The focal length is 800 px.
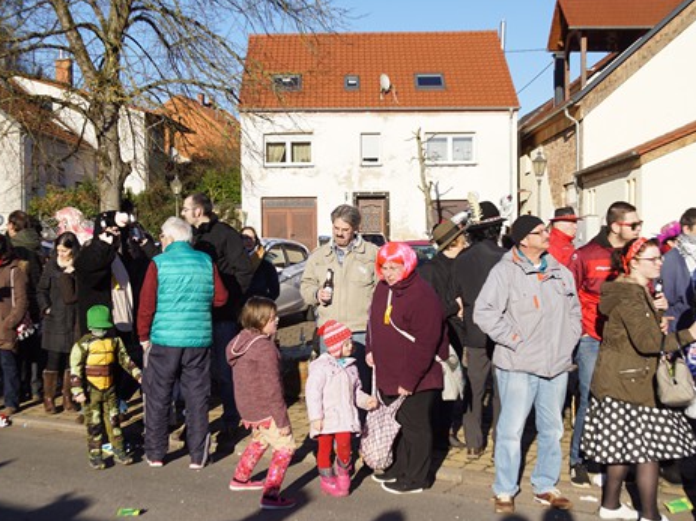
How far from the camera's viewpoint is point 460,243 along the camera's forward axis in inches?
279

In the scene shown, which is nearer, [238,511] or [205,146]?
[238,511]

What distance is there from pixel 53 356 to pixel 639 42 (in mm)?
23774

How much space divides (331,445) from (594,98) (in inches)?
949

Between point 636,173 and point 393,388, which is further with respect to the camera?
point 636,173

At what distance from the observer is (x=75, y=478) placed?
247 inches

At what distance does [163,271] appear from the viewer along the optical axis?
635cm

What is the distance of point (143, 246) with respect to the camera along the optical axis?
8711mm

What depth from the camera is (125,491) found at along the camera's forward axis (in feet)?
19.4

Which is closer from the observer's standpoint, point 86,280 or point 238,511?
point 238,511

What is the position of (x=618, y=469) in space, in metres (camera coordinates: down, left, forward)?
(1.36, -1.76, 5.20)

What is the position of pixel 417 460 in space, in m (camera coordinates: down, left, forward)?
(1.50, -0.52, 5.97)

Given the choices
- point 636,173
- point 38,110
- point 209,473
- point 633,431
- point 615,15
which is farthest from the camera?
point 615,15

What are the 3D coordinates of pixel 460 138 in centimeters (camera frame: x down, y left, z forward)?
(-518, -480, 3407)

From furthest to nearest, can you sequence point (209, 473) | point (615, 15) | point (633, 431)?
point (615, 15)
point (209, 473)
point (633, 431)

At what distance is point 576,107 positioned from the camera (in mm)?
28325

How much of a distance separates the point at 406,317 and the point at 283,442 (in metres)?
1.28

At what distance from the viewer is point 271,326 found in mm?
5970

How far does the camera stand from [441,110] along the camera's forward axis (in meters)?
33.7

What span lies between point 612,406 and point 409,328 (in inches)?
58.4

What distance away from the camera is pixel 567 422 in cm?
794

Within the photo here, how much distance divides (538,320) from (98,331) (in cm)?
365

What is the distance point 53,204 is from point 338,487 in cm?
2699
